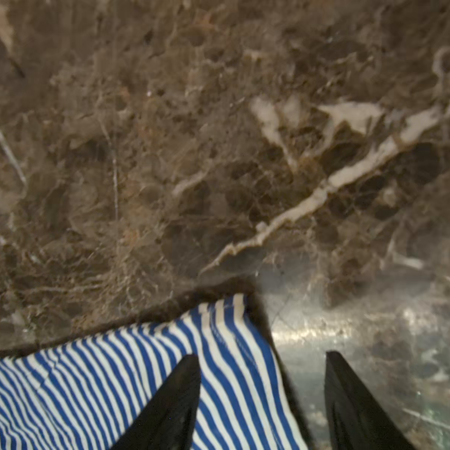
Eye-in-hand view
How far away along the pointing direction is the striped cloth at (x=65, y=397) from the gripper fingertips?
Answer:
About 4.2 centimetres
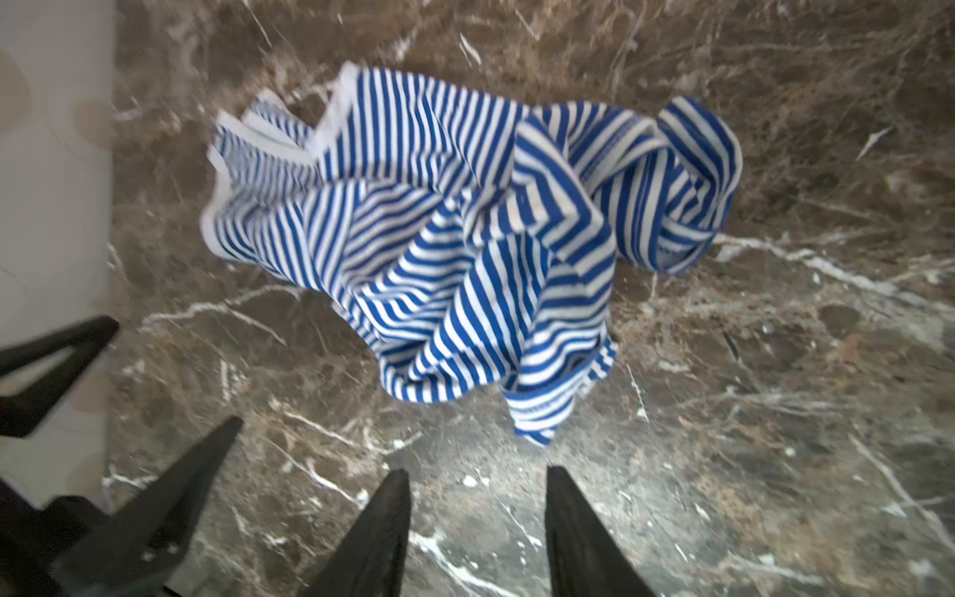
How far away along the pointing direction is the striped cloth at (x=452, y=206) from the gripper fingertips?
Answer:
About 9.2 centimetres
